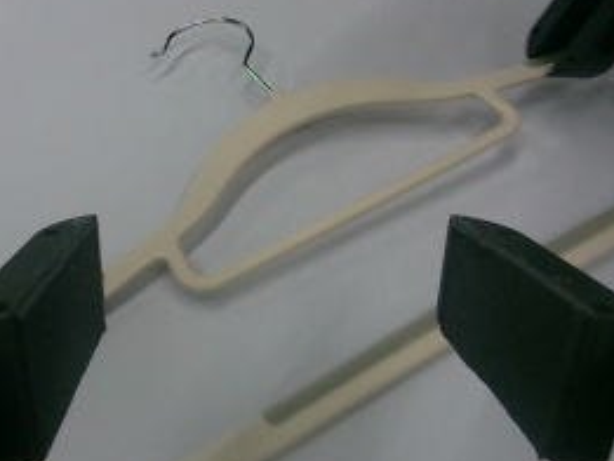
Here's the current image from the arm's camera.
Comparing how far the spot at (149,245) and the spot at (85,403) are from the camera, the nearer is the spot at (85,403).
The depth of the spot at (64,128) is 23 cm.
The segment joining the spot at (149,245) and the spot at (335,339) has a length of 8 cm.
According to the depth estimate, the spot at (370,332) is 18 cm from the camera.
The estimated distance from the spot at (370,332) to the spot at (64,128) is 17 cm.
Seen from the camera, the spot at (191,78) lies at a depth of 26 cm.
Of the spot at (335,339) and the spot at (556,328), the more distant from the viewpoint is the spot at (335,339).
